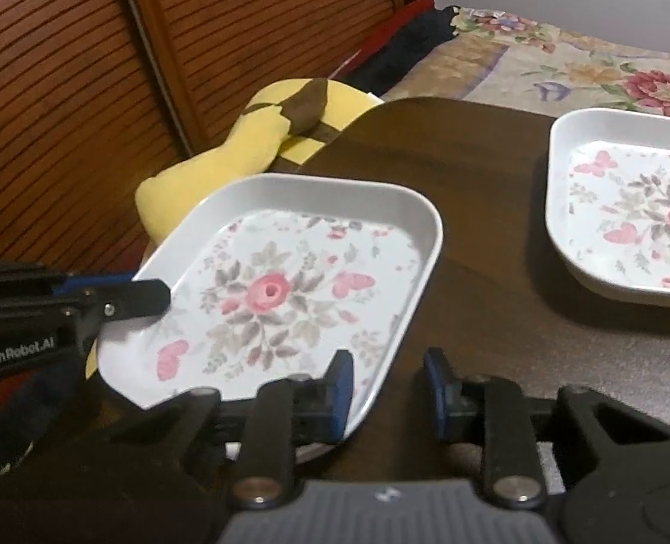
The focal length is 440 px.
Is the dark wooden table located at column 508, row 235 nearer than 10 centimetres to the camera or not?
no

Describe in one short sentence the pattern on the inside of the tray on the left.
It has pink flowers and butterflies with greyish leaves on a white background.

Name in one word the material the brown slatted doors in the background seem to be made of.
Wood

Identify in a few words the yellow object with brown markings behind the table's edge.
A plush toy

